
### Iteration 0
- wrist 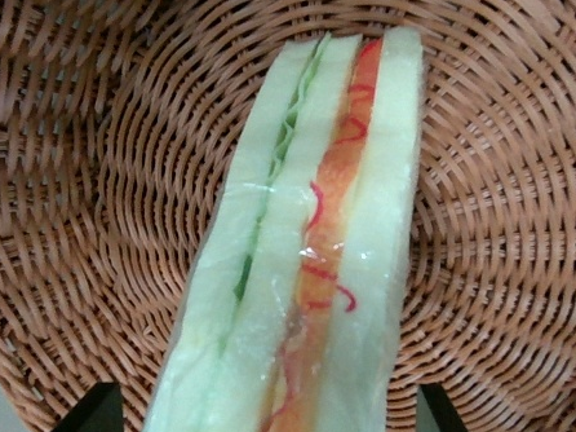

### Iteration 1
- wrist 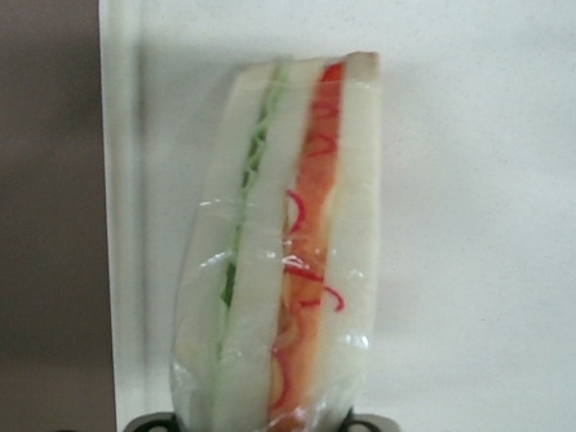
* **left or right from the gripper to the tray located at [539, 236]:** Right
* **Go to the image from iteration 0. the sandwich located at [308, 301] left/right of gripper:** Right
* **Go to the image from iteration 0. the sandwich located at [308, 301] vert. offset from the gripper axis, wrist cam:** 4.2 cm up
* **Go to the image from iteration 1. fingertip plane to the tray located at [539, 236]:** 5.1 cm
